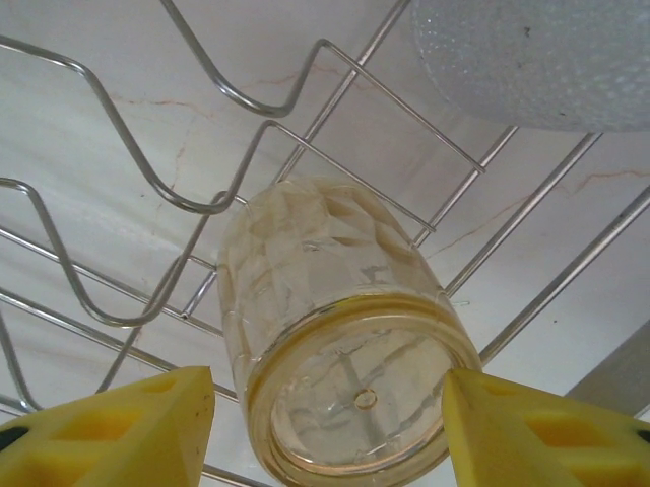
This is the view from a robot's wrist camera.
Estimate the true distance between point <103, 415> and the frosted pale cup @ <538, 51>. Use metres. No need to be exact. It's about 0.11 metres.
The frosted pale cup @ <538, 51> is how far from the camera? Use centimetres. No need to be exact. 8 centimetres from the camera.
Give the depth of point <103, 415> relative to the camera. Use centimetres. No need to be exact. Roughly 7 centimetres from the viewpoint.
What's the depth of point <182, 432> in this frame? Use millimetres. It's about 75 millimetres away.
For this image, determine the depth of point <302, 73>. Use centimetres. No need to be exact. Approximately 16 centimetres.
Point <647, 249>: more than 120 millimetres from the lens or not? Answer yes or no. Yes.
